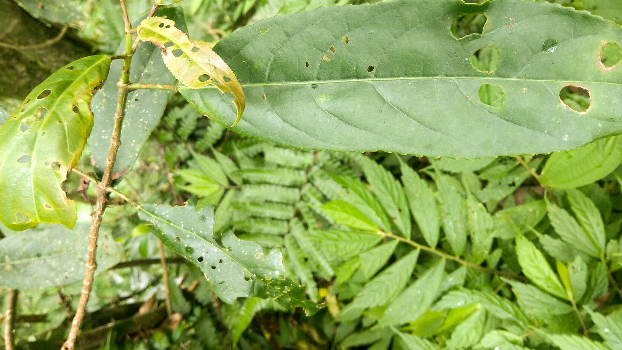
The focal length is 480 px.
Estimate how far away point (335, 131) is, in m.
0.202
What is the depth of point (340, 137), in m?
0.201
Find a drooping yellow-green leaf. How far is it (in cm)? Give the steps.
Position in the image: (44, 146)
Edges: (9, 227), (86, 57)
Span in the image = √((86 − 9)² + (227 − 57)²) = 187 px
Actual span ≈ 7.2 cm
Depth = focal length × actual span / span in the image = 480 × 7.2 / 187 = 18.5 cm
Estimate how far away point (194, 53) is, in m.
0.185
